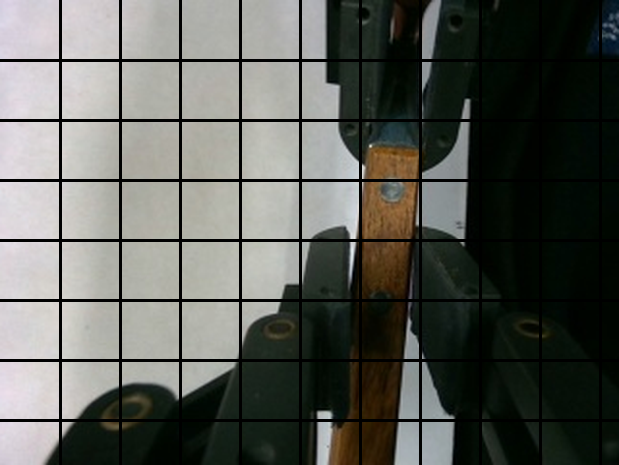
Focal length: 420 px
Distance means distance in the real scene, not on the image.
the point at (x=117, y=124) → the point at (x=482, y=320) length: 168 mm
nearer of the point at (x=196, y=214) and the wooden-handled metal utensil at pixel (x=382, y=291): the wooden-handled metal utensil at pixel (x=382, y=291)
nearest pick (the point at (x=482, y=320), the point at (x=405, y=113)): the point at (x=482, y=320)
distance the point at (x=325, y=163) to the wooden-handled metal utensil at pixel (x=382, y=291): 88 mm
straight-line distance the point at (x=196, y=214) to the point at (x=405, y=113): 103 mm
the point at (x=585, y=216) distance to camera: 165 mm
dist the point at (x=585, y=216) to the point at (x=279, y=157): 128 mm
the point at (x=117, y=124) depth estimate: 180 mm
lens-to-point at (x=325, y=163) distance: 162 mm
